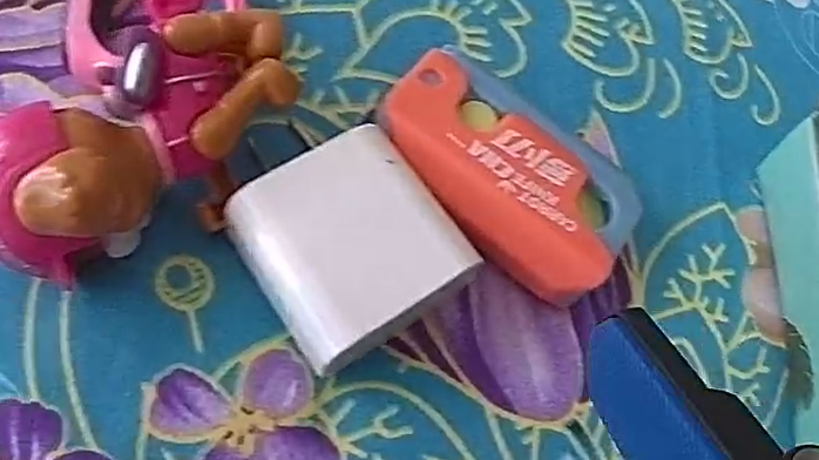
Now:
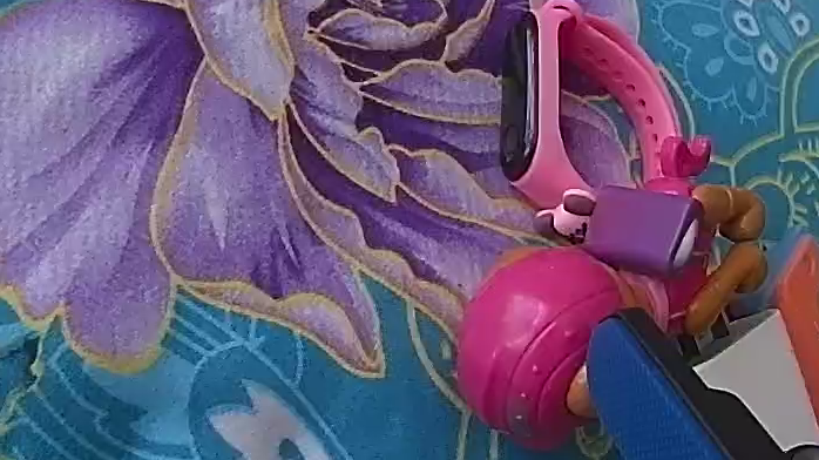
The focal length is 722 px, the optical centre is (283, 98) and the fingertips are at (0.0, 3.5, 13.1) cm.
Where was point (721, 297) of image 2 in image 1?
[234, 120]
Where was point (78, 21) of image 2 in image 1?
out of view
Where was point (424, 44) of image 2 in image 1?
out of view
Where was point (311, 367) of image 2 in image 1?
out of view
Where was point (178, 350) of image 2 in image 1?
out of view
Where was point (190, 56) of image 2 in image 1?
out of view
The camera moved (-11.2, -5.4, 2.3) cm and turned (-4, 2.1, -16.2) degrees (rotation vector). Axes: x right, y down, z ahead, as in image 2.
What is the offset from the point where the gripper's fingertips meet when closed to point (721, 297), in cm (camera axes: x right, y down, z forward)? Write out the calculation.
Match in image 1: (234, 120)
Lens distortion: too large to triangulate
Depth by eye ~ 13.2 cm
Right of the camera ~ 9.5 cm
Down from the camera ~ 4.3 cm
From the fingertips = (right, down, depth) - fingertips = (9.5, 4.3, 13.2) - (0.0, 3.5, 13.1) = (9.5, 0.8, 0.1) cm
Between the fingers? no
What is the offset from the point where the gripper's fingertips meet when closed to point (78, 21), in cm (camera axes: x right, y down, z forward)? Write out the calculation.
Match in image 1: out of view, so can't triangulate
Depth by eye ~ 15.7 cm
Right of the camera = (x - centre x) * depth / focal length = (78 - 283) * 15.7 / 722 = -4.5 cm
Down from the camera = (y - centre y) * depth / focal length = (21 - 98) * 15.7 / 722 = -1.7 cm
From the fingertips = (right, down, depth) - fingertips = (-4.5, -1.7, 15.7) - (0.0, 3.5, 13.1) = (-4.5, -5.2, 2.6) cm
Between the fingers? no
